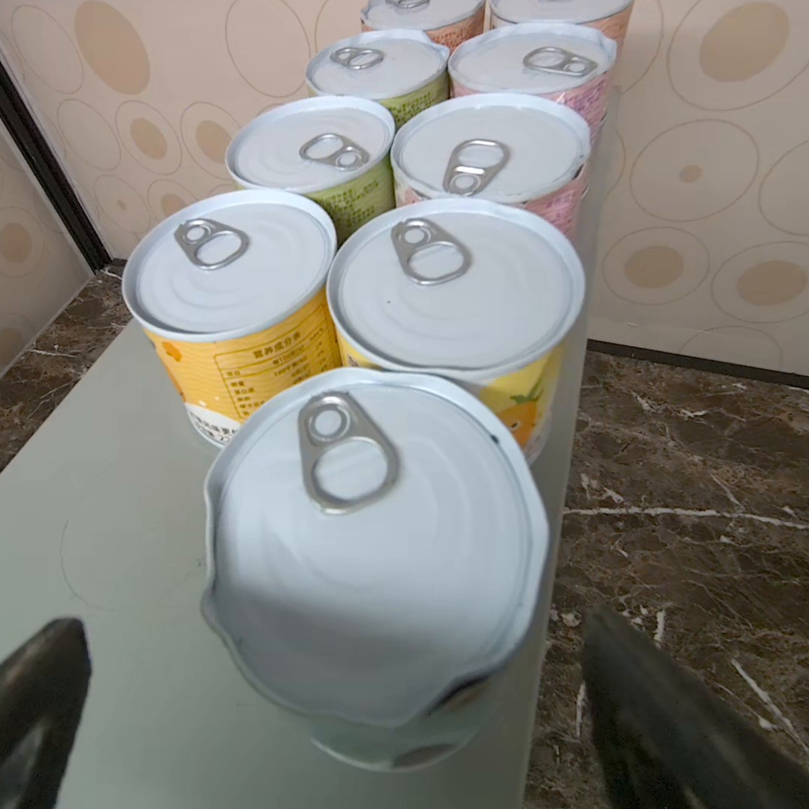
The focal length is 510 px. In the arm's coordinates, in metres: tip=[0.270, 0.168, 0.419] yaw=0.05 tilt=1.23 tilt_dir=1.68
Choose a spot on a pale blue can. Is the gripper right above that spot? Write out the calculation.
Pale blue can: at (375, 555)
Going straight down, the gripper lands at: (329, 645)
Gap right in the image ≈ 0.010 m
Gap up in the image ≈ 0.015 m
Image right, in the arm's axes = (cos(yaw), sin(yaw)) = (cos(0.05), sin(0.05)) = (0.999, 0.050)
Image up, in the arm's axes = (-sin(yaw), cos(yaw)) = (-0.050, 0.999)
Move = gap right · image right + gap up · image up = 0.010 · (0.999, 0.050) + 0.015 · (-0.050, 0.999) = (0.009, 0.015) m
Goal = tip + move = (0.270, 0.168) + (0.009, 0.015) = (0.279, 0.183) m
Distance to move = √(0.009² + 0.015²) = 0.017 m
Lined up (within 0.02 m)? 0.017 < 0.02, so yes
